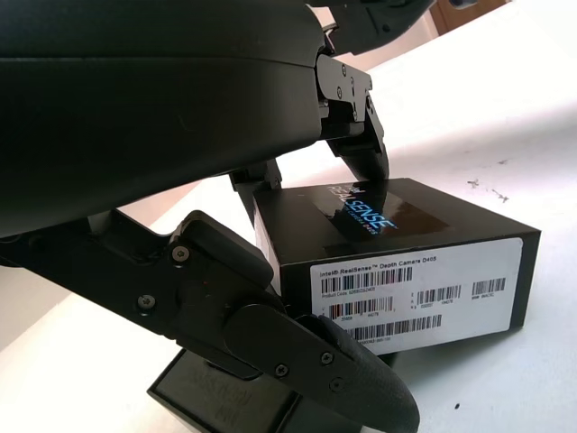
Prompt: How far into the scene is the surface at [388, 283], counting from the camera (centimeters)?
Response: 11.4 centimeters from the camera.

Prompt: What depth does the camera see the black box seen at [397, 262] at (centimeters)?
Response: The depth is 11.2 centimeters.

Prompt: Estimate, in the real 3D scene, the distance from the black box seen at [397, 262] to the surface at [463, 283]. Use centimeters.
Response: Somewhere around 2.8 centimeters.

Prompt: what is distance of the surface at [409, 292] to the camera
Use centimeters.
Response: 11.7 centimeters.

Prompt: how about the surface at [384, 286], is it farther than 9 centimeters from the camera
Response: yes

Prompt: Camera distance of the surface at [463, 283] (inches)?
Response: Close to 4.7 inches.

